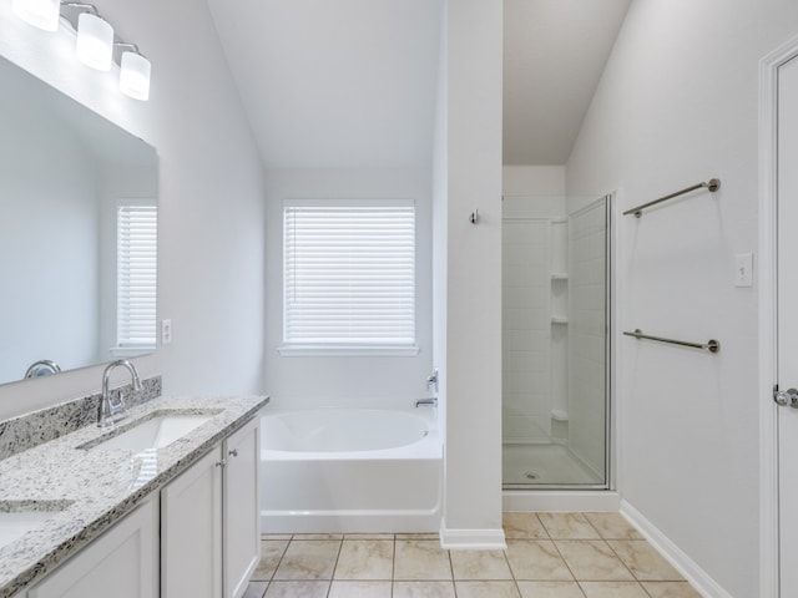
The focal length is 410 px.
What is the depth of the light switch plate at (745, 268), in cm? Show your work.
Opposite edges: (743, 253), (743, 287)
Real span ≈ 13.2 cm
Span in the image = 287 - 253 = 34 px
Distance from the camera = focal length * real span / span in the image = 410 * 13.2 / 34 = 159.2 cm
